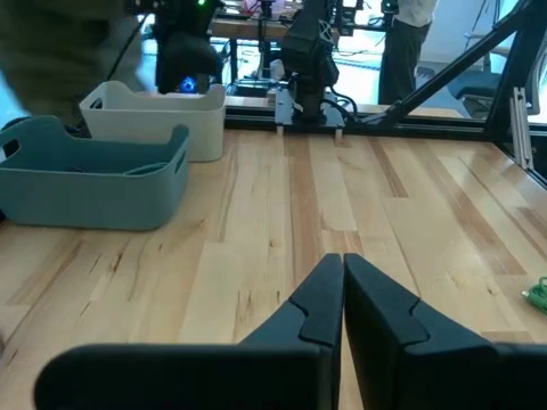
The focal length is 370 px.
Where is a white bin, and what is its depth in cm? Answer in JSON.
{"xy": [127, 115], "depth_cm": 48.8}
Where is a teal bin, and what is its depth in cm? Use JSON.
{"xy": [78, 182], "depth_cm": 36.5}
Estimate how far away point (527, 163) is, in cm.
64.2
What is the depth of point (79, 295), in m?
0.336
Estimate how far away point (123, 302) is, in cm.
33.4
